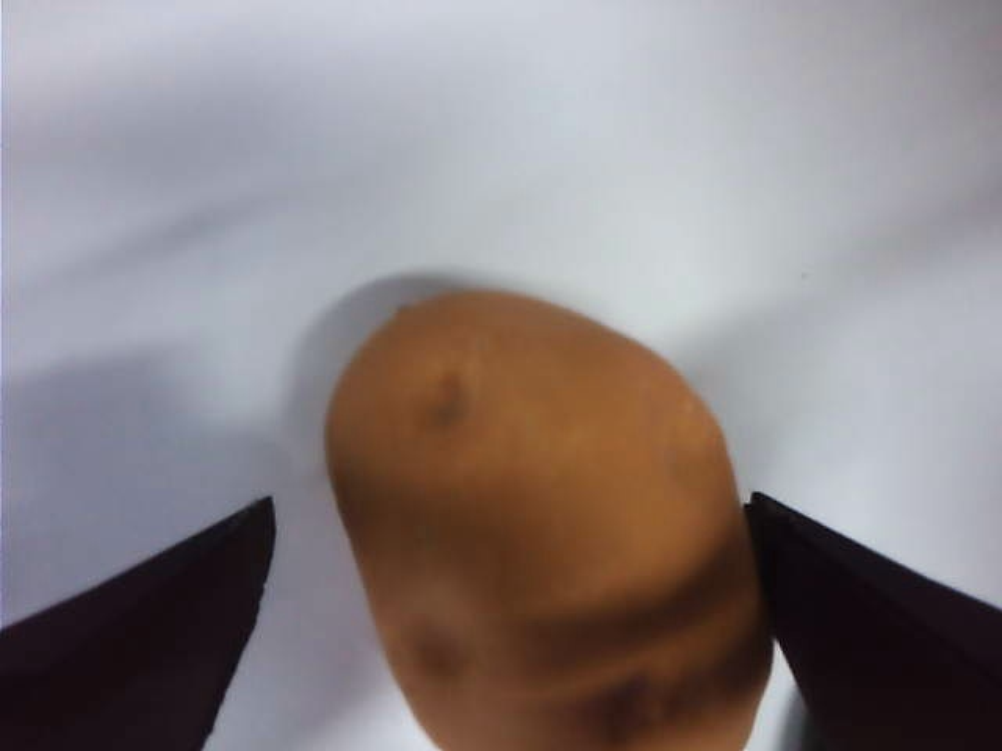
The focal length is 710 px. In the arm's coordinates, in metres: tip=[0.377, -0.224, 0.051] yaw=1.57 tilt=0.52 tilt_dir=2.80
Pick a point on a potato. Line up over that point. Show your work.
Potato: at (540, 524)
Spot straight below the gripper: (512, 519)
Error right in the picture ≈ -0.002 m
Error up in the picture ≈ 0.001 m
Picture right, in the arm's axes = (cos(yaw), sin(yaw)) = (cos(1.57), sin(1.57)) = (0.001, 1.000)
Picture up, in the arm's axes = (-sin(yaw), cos(yaw)) = (-1.000, 0.001)
Move = error right × picture right + error up × picture up = -0.002 × (0.001, 1.000) + 0.001 × (-1.000, 0.001) = (-0.001, -0.002) m
New position = tip + move = (0.377, -0.224) + (-0.001, -0.002) = (0.376, -0.226) m
Distance to move = √((-0.001)² + (-0.002)²) = 0.002 m
Already lined up (within 0.02 m)? 0.002 < 0.02, so yes
